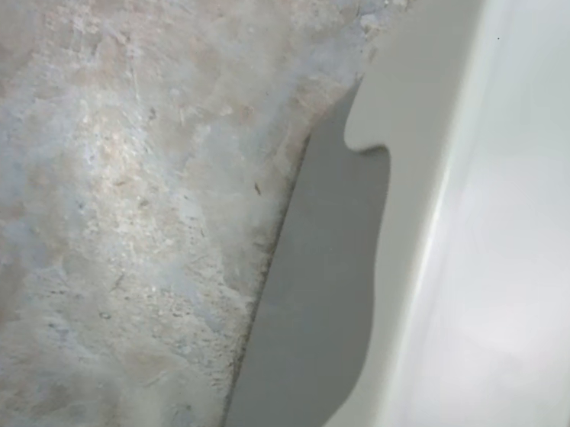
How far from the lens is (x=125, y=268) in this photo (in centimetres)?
14.0

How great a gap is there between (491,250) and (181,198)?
88mm

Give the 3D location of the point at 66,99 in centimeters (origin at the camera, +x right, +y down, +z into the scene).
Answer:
(-5.2, -2.4, 14.2)

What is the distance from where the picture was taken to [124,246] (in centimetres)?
14.0

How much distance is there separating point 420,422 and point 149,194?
95 millimetres

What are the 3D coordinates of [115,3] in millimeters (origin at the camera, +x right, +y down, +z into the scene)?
(-41, -48, 149)

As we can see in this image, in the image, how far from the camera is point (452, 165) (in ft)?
0.273

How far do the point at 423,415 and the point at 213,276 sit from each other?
0.082 m

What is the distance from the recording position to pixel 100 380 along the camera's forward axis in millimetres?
134

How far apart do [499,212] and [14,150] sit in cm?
11.3

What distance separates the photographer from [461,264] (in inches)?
3.30

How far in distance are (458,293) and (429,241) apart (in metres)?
0.011

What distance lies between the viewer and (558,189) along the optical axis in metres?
0.093

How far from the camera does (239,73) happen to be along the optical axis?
0.516 ft

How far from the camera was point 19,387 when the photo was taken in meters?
0.128

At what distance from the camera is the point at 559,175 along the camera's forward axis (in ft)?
0.307

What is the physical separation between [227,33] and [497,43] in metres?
0.088

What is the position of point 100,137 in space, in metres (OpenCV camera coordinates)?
(-0.045, -0.016, 0.143)
